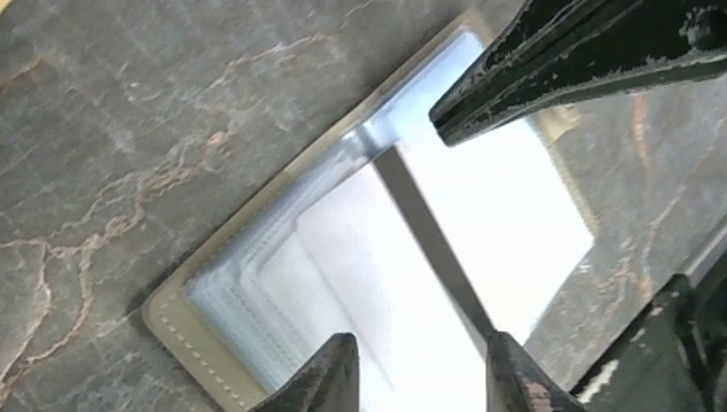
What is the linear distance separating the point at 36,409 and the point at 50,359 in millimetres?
11

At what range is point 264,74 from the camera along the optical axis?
203mm

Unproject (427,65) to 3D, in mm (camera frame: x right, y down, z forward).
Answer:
(22, -46, 235)

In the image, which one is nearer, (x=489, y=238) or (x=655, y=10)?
(x=655, y=10)

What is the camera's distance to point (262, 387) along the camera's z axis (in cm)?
18.7

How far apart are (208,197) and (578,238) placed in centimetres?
14.9

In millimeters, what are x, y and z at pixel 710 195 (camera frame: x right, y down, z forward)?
(186, -6, 358)

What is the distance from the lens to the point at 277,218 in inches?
7.15

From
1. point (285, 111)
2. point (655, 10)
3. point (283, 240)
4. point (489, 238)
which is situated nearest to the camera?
point (655, 10)

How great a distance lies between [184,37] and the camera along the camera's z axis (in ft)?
0.623

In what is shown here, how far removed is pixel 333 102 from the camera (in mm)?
216

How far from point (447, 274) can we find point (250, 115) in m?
0.075

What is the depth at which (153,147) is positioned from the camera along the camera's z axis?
0.593ft

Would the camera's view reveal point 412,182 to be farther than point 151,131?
Yes

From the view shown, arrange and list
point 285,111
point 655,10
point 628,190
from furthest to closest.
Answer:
point 628,190 → point 285,111 → point 655,10

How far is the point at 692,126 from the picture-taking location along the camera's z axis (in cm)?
35.5

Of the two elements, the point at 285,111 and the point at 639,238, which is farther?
the point at 639,238

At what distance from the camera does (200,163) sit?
0.615ft

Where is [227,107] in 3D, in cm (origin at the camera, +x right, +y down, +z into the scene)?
(-3.6, -2.6, 19.5)

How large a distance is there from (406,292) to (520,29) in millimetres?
83

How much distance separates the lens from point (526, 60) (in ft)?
0.515

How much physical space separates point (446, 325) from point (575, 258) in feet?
0.270

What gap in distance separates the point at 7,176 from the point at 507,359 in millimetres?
115
